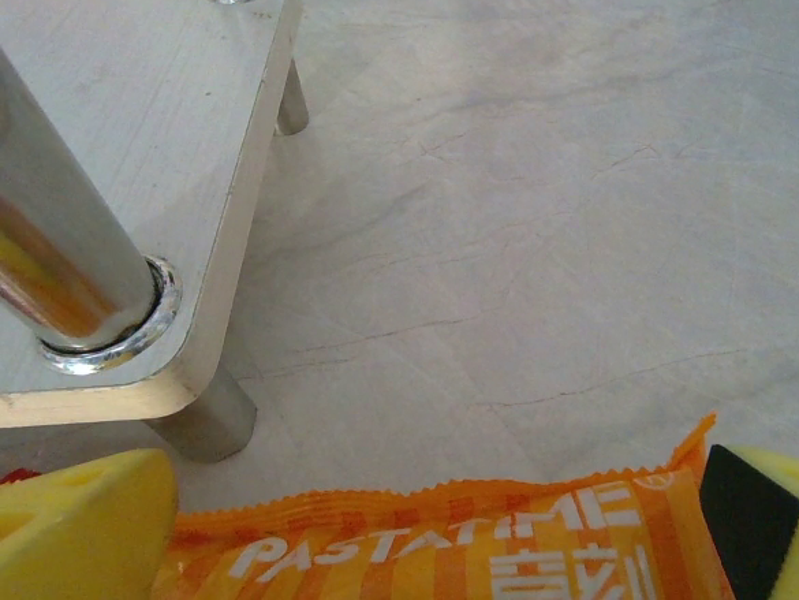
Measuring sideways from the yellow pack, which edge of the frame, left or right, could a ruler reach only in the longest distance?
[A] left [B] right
[A]
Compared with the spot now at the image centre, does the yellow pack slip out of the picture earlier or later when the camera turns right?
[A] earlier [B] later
[B]
